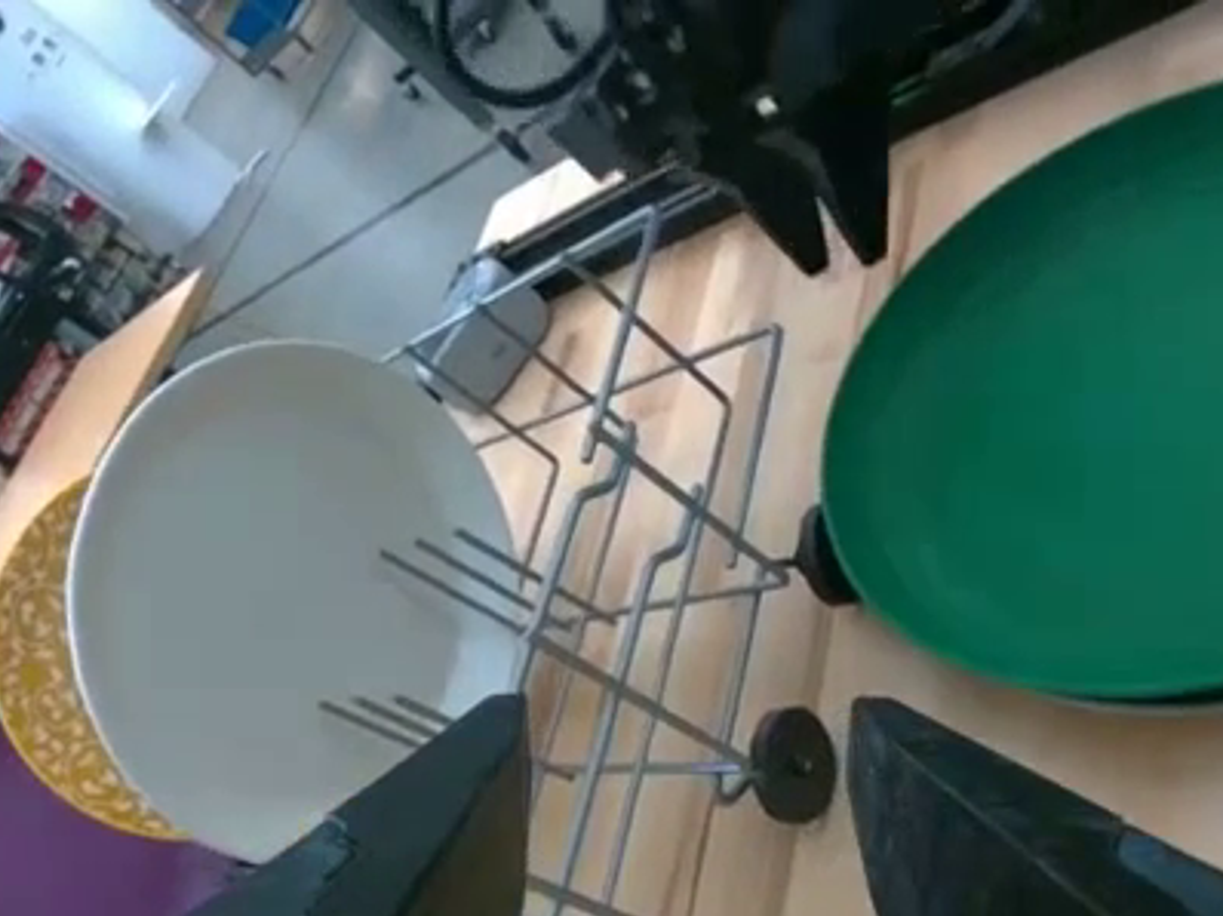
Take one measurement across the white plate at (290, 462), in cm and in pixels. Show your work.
Actual size: about 21.3 cm
Edges: (91, 712), (466, 444)
Size in the image = sqrt((466 - 91)^2 + (712 - 444)^2) = 461 px
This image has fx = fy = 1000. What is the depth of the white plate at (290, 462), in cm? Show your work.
Depth = focal length * actual size / size in the image = 1000 * 21.3 / 461 = 46.2 cm
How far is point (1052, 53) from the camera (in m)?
0.49
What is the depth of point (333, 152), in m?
4.84
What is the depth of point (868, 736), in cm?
10.0
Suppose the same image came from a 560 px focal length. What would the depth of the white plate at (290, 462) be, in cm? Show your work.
Depth = focal length * actual size / size in the image = 560 * 21.3 / 461 = 25.9 cm
